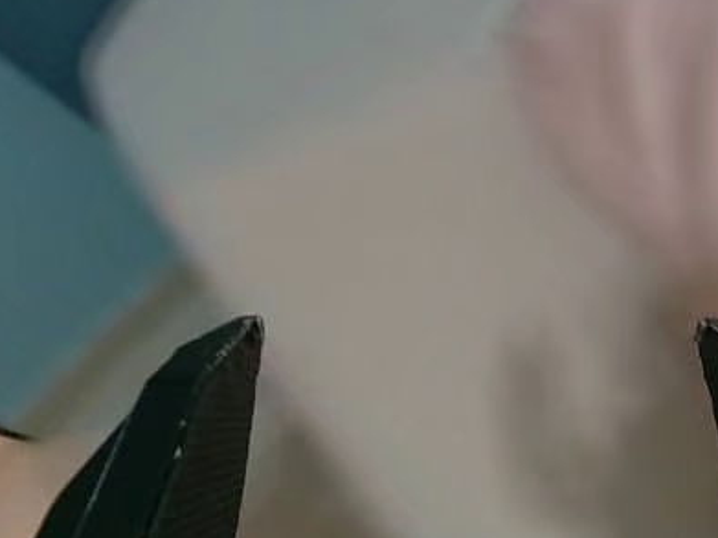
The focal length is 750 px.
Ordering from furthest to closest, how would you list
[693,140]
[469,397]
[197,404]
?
1. [469,397]
2. [693,140]
3. [197,404]

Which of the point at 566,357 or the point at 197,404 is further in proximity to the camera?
the point at 566,357

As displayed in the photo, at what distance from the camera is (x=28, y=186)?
89.8 cm

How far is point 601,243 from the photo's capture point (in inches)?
13.50

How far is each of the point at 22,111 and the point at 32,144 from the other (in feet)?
0.129

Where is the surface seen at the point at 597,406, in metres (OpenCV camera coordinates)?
(0.102, 0.059, 0.313)

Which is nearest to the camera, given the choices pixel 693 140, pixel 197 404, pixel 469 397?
pixel 197 404

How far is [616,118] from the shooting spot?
0.294 meters

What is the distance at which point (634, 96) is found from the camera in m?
0.277

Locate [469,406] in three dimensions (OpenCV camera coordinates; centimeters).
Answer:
(5.2, 6.4, 34.6)

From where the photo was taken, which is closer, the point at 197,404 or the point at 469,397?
the point at 197,404

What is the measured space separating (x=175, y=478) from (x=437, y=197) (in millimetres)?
343

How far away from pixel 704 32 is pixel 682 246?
79mm

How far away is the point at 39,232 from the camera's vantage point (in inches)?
36.78

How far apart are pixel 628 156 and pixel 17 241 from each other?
0.818 m

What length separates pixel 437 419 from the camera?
35.2cm

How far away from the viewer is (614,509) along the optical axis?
29.3 cm

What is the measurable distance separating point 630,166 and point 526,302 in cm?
8.7

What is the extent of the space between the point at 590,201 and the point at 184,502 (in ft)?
1.022

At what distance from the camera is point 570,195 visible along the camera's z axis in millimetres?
363

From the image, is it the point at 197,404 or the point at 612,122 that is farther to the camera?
the point at 612,122

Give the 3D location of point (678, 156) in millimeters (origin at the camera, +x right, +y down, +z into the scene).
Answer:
(115, -40, 258)

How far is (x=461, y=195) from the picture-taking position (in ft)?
1.313
